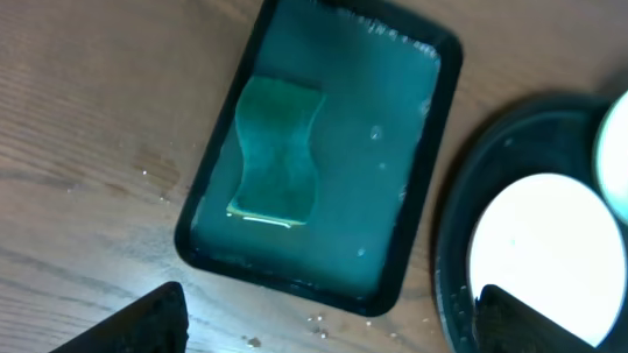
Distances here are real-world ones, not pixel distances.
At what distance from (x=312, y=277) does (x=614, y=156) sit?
1.163ft

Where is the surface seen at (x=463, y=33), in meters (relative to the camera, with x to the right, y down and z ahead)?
(0.158, -0.152, 0.391)

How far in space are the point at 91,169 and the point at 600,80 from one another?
539 mm

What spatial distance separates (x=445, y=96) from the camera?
354 mm

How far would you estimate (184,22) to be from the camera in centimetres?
33.5

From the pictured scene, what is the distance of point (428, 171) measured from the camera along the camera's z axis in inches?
13.61

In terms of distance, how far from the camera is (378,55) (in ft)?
1.190

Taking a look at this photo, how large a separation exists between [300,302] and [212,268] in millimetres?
84

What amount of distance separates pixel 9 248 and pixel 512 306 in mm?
351

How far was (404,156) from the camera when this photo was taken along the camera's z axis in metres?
0.362

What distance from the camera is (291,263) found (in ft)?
1.095

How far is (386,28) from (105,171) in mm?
282

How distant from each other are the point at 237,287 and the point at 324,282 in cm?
7.6

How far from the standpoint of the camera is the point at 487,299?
89mm

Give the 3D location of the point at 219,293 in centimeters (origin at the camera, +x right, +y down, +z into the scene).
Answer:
(-7.9, 9.8, 32.4)

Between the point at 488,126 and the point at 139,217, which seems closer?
the point at 139,217

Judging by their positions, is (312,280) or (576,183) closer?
(312,280)

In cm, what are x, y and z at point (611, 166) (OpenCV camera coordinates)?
(32.6, -1.1, 39.6)

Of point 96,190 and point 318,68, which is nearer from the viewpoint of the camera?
point 96,190

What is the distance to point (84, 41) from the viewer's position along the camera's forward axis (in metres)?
0.318

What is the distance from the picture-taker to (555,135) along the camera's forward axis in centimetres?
39.9
